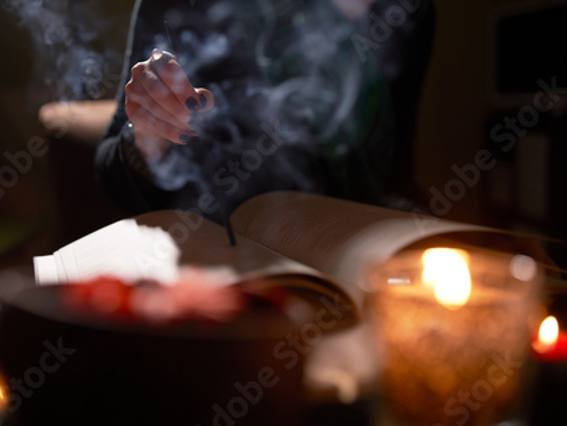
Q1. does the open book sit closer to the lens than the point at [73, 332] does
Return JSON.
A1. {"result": false}

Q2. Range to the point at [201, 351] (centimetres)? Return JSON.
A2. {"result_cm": 41.7}

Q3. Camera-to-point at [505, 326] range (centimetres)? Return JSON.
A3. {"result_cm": 41.5}

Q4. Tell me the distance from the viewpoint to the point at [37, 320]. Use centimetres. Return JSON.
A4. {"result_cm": 44.9}

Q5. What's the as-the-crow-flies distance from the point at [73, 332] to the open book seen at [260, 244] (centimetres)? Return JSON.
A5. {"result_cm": 23.9}

